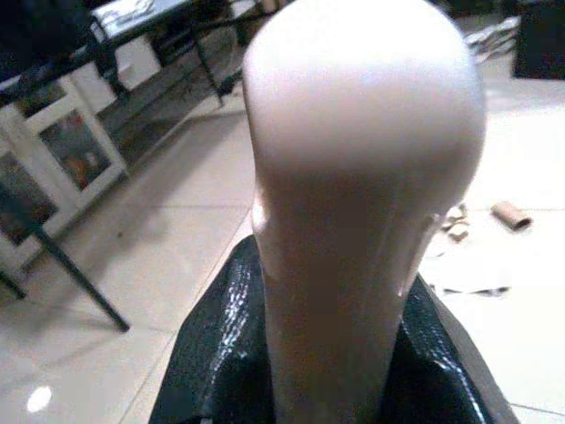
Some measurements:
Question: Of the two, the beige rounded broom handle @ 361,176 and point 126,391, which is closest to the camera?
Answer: beige rounded broom handle @ 361,176

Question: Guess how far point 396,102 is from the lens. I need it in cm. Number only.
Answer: 5.4

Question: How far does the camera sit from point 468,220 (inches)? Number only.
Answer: 38.2

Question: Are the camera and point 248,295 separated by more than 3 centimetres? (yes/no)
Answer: Yes

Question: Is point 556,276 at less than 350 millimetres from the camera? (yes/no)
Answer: No

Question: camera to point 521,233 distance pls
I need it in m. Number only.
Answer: 0.899

